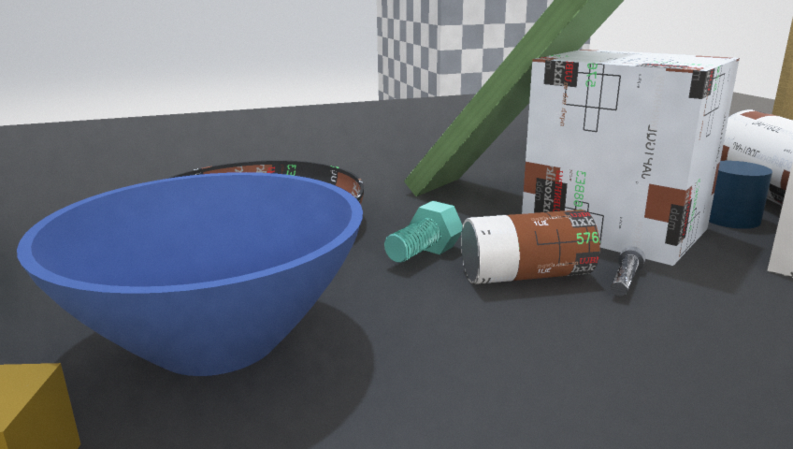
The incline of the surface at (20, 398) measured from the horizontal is 0°.
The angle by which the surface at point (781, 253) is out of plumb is 0°.
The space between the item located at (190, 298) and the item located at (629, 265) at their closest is 13 cm.
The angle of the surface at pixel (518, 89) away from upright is 41°.
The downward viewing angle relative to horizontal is 21°.
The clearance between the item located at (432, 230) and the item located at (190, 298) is 5 cm.
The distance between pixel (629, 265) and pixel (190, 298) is 21 cm.
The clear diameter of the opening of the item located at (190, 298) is 12 cm.
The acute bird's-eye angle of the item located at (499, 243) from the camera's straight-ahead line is 80°.
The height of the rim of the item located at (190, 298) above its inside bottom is 5 cm.
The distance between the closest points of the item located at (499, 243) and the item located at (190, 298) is 6 cm.
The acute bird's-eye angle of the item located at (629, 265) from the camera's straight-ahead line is 29°.
